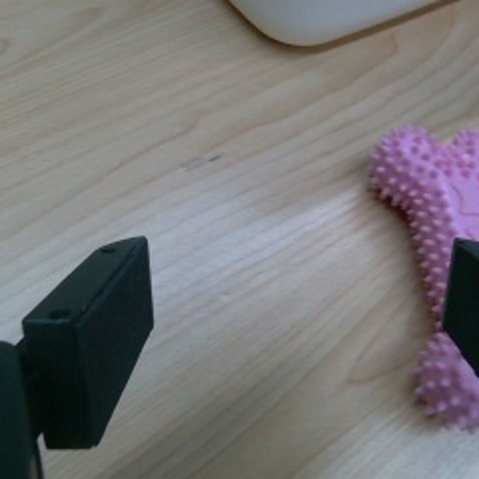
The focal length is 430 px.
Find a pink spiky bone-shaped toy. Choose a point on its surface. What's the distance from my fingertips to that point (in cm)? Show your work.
Where the fingertips would meet: pixel (294, 268), depth ≈ 11.4 cm
Pink spiky bone-shaped toy: pixel (438, 180), depth ≈ 16.7 cm
Ahead = object depth - fingertip depth = 16.7 - 11.4 = 5.3 cm
Right of the fingertips ≈ 6.0 cm
Down from the fingertips ≈ -3.0 cm
Straight-line distance = sqrt(ahead^2 + right^2 + down^2) = sqrt(5.3^2 + 6.0^2 + (-3.0)^2) = 8.5 cm
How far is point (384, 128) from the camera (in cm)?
21.3
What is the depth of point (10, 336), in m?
0.15
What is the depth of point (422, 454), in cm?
14.7
